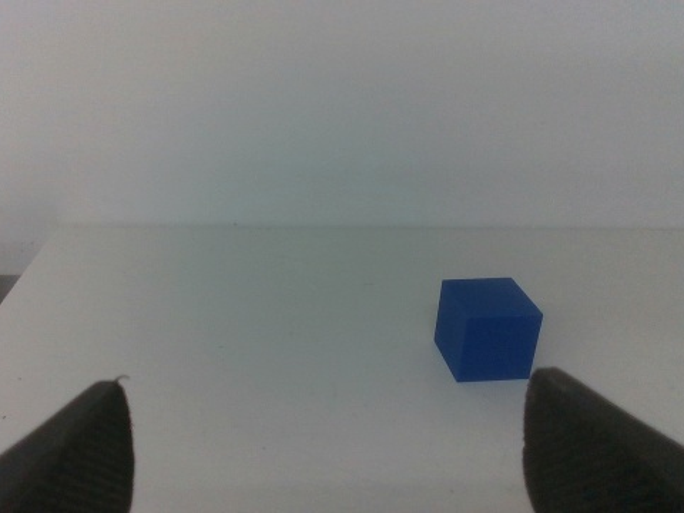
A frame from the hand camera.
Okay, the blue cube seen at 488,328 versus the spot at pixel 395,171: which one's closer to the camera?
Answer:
The blue cube seen at 488,328
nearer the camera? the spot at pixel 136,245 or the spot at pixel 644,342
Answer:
The spot at pixel 644,342
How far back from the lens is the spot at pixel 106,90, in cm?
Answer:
56.8 centimeters
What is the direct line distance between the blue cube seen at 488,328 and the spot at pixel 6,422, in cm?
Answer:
30.0 centimeters
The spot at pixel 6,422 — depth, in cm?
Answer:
37.5 centimeters
